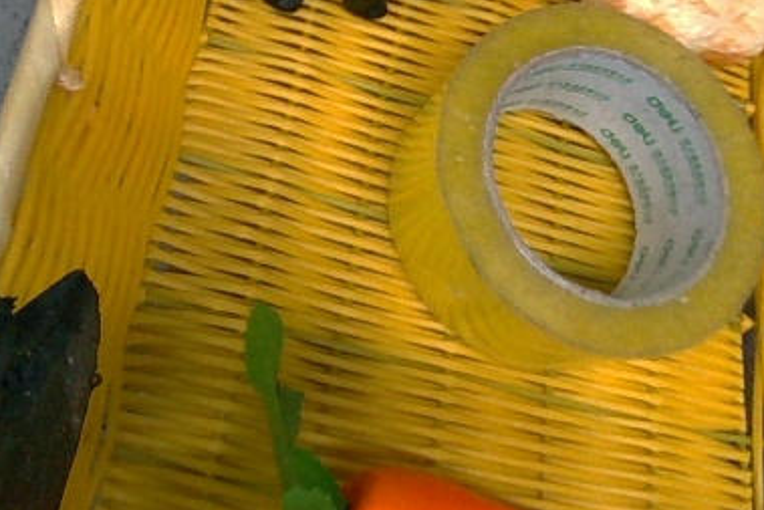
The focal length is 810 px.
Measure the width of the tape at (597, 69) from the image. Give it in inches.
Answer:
~4.7 inches.
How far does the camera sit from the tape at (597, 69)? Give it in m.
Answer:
~0.262 metres.
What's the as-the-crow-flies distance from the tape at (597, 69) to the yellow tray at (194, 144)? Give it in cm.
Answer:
~13.3 centimetres.
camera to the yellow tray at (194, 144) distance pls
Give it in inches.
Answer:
~10.2 inches.
